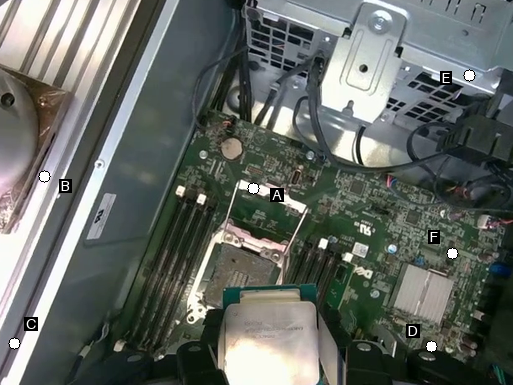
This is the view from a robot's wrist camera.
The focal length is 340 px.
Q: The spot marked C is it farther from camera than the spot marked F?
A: No.
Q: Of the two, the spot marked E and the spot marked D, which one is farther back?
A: The spot marked D.
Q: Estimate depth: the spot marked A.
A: 26.9 cm.
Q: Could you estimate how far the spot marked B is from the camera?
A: 34.0 cm.
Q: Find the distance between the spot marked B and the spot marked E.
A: 39.1 cm.
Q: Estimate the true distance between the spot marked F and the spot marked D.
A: 8.7 cm.
